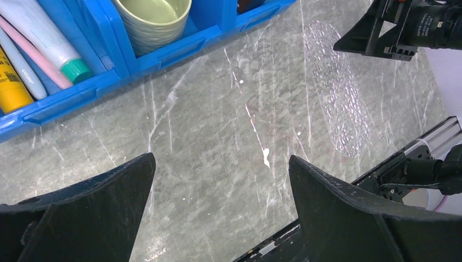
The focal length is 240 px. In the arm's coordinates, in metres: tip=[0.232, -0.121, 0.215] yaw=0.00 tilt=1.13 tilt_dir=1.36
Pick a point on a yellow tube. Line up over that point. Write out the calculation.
Yellow tube: at (14, 95)
Spot straight below the gripper: (168, 170)
Offset right in the image ≈ -0.172 m
Offset up in the image ≈ 0.072 m
Image right, in the arm's axes = (cos(yaw), sin(yaw)) = (cos(0.00), sin(0.00)) = (1.000, 0.000)
Image up, in the arm's axes = (-sin(yaw), cos(yaw)) = (0.000, 1.000)
Move = offset right × image right + offset up × image up = -0.172 × (1.000, 0.000) + 0.072 × (0.000, 1.000) = (-0.172, 0.072) m
Goal = tip + move = (0.232, -0.121) + (-0.172, 0.072) = (0.060, -0.049) m
Distance to move = √((-0.172)² + 0.072²) = 0.186 m
Already lined up (within 0.02 m)? 0.186 ≥ 0.02, so no
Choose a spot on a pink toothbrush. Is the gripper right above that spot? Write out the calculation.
Pink toothbrush: at (55, 75)
Spot straight below the gripper: (168, 170)
Offset right in the image ≈ -0.144 m
Offset up in the image ≈ 0.108 m
Image right, in the arm's axes = (cos(yaw), sin(yaw)) = (cos(0.00), sin(0.00)) = (1.000, 0.000)
Image up, in the arm's axes = (-sin(yaw), cos(yaw)) = (0.000, 1.000)
Move = offset right × image right + offset up × image up = -0.144 × (1.000, 0.000) + 0.108 × (0.000, 1.000) = (-0.144, 0.108) m
Goal = tip + move = (0.232, -0.121) + (-0.144, 0.108) = (0.088, -0.013) m
Distance to move = √((-0.144)² + 0.108²) = 0.180 m
Lined up (within 0.02 m)? 0.180 ≥ 0.02, so no
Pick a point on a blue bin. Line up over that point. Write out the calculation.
Blue bin: at (111, 50)
Spot straight below the gripper: (168, 170)
Offset right in the image ≈ -0.080 m
Offset up in the image ≈ 0.116 m
Image right, in the arm's axes = (cos(yaw), sin(yaw)) = (cos(0.00), sin(0.00)) = (1.000, 0.000)
Image up, in the arm's axes = (-sin(yaw), cos(yaw)) = (0.000, 1.000)
Move = offset right × image right + offset up × image up = -0.080 × (1.000, 0.000) + 0.116 × (0.000, 1.000) = (-0.080, 0.116) m
Goal = tip + move = (0.232, -0.121) + (-0.080, 0.116) = (0.152, -0.005) m
Distance to move = √((-0.080)² + 0.116²) = 0.141 m
Already lined up (within 0.02 m)? 0.141 ≥ 0.02, so no
